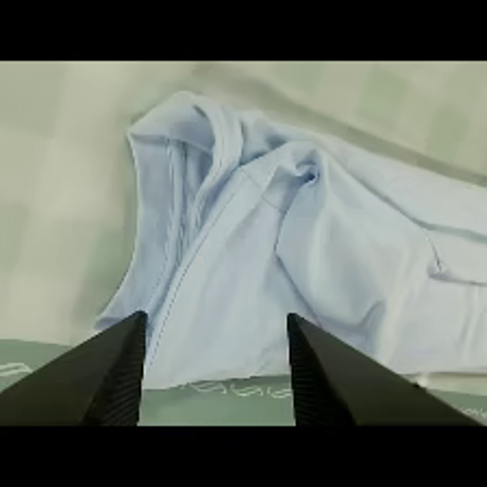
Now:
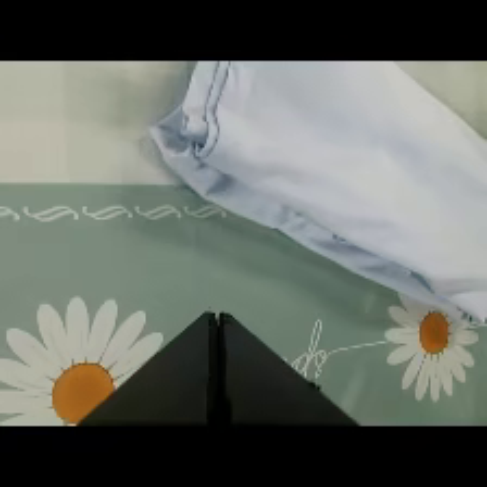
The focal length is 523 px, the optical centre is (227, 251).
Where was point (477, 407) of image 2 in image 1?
out of view
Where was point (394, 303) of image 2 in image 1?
out of view
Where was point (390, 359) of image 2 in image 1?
out of view
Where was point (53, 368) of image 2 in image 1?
out of view
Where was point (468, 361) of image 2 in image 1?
out of view
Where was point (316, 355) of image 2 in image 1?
out of view
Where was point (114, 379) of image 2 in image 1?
out of view
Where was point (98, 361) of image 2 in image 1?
out of view
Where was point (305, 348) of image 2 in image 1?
out of view
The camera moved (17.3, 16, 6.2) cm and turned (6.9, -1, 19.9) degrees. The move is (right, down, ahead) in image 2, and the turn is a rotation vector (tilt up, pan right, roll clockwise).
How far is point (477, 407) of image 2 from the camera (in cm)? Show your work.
In image 1: out of view, so can't triangulate
Estimated depth ≈ 49.1 cm
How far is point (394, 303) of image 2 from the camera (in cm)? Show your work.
In image 1: out of view, so can't triangulate
Estimated depth ≈ 44.7 cm
